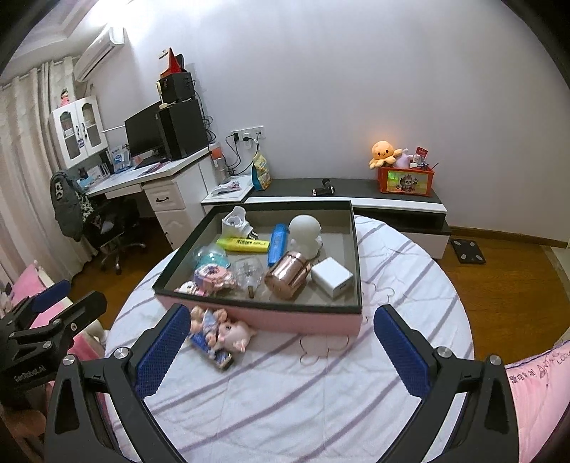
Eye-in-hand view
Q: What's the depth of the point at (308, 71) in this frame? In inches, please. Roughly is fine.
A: The point at (308, 71) sits about 40in away.
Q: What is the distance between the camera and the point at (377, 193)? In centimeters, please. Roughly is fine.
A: 116cm.
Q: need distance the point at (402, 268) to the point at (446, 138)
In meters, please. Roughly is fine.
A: About 1.32m apart.
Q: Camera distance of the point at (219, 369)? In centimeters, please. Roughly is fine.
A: 23cm, roughly.
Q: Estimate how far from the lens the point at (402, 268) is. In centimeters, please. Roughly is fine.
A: 31cm.
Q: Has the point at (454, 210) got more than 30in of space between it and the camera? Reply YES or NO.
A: YES
